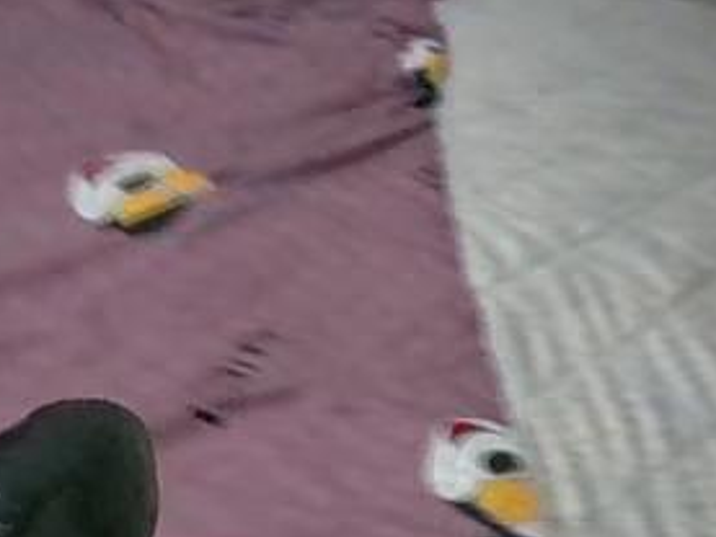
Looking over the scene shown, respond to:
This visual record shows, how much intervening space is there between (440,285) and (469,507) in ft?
0.640

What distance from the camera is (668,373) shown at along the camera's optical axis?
692mm

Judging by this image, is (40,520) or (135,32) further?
(135,32)

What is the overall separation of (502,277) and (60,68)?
37.9 cm

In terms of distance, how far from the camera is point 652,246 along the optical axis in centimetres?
82.8

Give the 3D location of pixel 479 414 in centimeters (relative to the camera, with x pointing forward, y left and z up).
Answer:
(60.2, -7.0, -8.5)

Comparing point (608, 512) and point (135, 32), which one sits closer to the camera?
point (608, 512)

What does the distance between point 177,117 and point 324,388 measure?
30.9 cm

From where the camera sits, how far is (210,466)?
0.526 m

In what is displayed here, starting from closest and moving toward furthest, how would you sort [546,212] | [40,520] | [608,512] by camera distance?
[40,520] → [608,512] → [546,212]

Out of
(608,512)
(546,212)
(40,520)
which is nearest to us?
(40,520)

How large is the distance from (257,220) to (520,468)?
25.8 cm

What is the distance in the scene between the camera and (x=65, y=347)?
1.945ft

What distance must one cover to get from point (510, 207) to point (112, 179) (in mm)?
306

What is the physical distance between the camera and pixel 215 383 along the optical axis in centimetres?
57.8

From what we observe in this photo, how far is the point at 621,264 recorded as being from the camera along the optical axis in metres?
0.798

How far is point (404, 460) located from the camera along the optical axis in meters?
0.553

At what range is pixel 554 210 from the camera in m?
0.847

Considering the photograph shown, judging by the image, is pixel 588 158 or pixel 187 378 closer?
pixel 187 378

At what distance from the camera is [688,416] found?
2.161 ft

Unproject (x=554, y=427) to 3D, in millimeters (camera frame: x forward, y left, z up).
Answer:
(629, -120, -97)

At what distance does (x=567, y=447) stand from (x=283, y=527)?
20.0 centimetres

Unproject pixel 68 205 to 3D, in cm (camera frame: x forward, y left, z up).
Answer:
(70.6, 18.9, 4.0)
